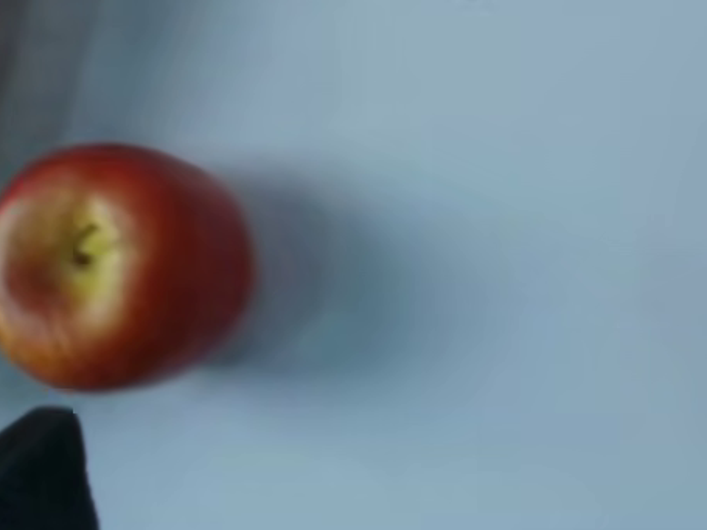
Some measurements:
Please say whether the red apple at column 111, row 266 lies to the right of the robot's hand.
No
How far forward until the jaws are level with the red apple at column 111, row 266 (m)? Number only.
0.144
